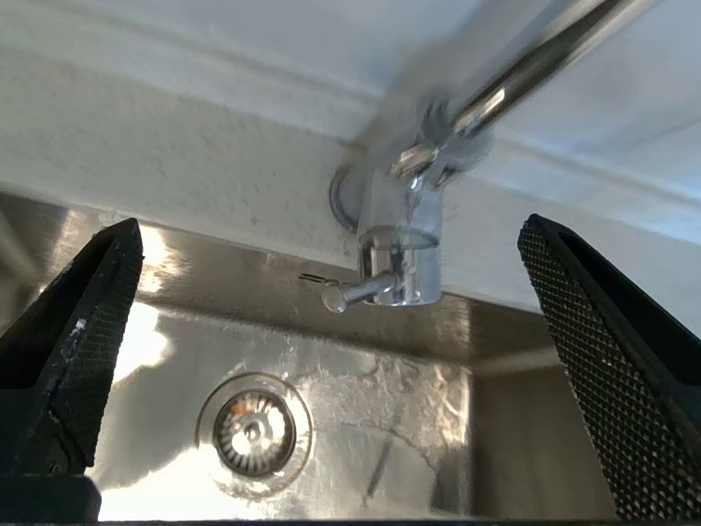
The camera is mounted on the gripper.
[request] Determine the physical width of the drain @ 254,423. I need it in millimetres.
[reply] 119 mm
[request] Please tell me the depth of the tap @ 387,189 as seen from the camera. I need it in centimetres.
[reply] 30.4 cm
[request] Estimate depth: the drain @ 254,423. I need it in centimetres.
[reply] 54.3 cm
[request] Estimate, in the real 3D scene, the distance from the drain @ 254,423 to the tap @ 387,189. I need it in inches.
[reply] 13.4 in
